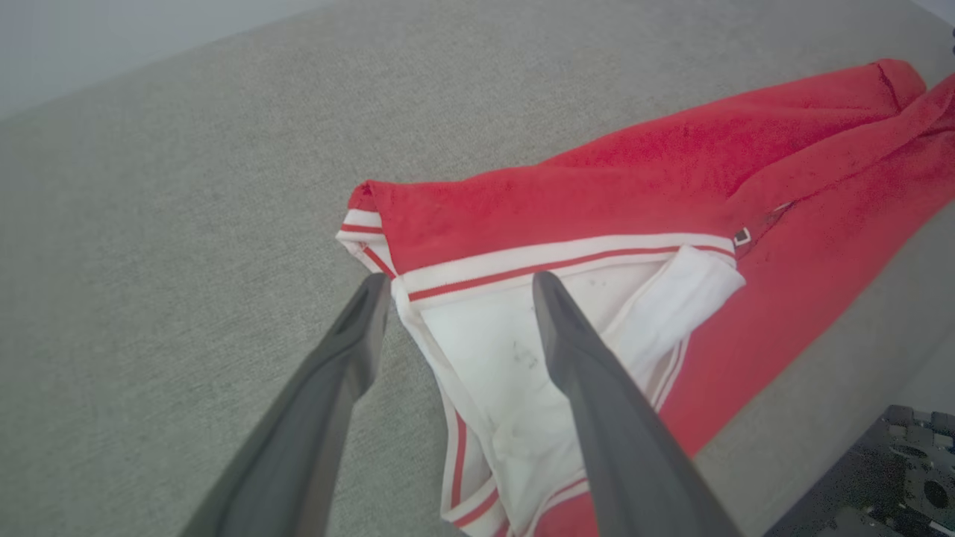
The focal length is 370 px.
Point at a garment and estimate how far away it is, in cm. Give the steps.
Pixel: (634, 179)
Edges: (638, 125), (711, 438)
Apparent span = √((711 - 638)² + (438 - 125)²) = 321 px
True span ≈ 18.3 cm
Depth = focal length × true span / apparent span = 370 × 18.3 / 321 = 21.1 cm
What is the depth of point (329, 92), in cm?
26.4
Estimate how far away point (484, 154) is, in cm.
23.2
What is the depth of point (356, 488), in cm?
15.5
